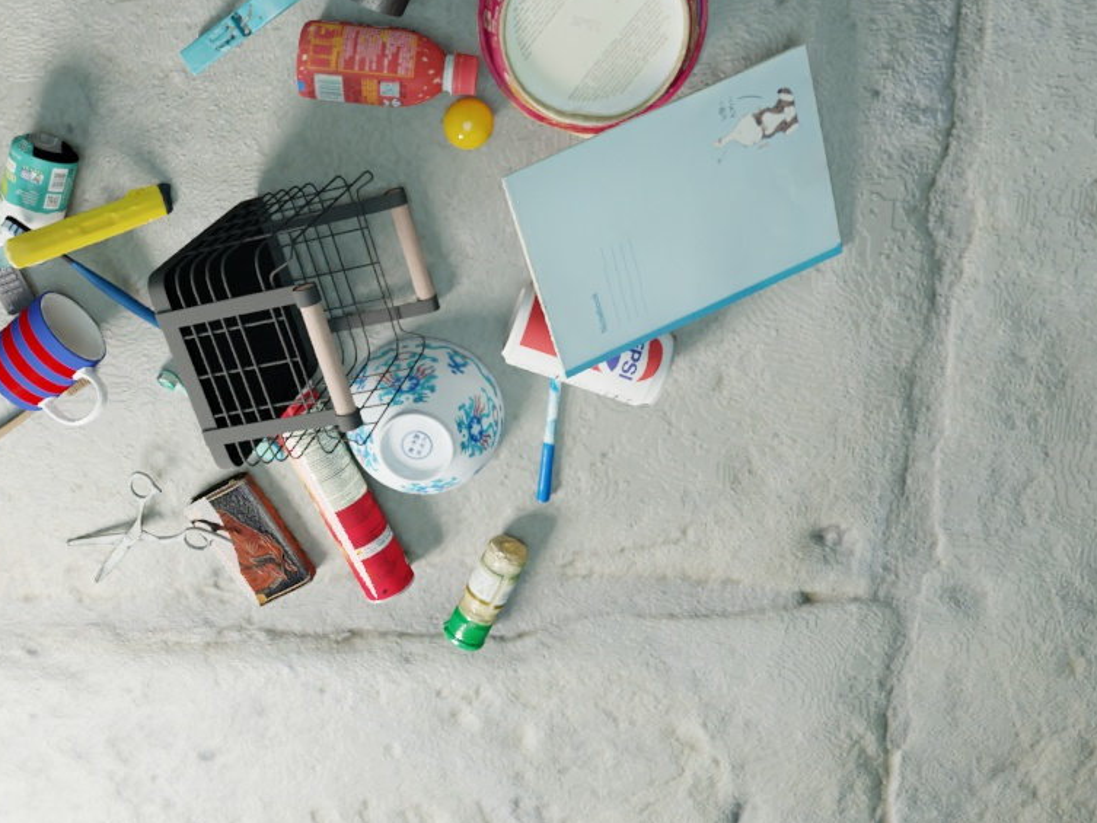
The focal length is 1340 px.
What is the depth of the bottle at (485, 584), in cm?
123.1
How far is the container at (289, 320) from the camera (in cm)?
103.5
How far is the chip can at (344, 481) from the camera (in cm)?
119.6
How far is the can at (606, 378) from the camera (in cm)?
110.7
